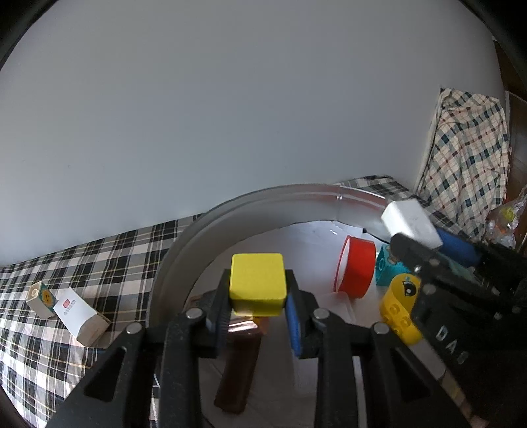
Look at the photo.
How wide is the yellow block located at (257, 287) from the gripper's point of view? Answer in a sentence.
The span of the yellow block located at (257, 287) from edge to edge is 28 mm.
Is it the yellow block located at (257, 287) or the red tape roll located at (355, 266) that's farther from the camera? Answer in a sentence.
Comparing the yellow block located at (257, 287) with the red tape roll located at (355, 266), the object at greater depth is the red tape roll.
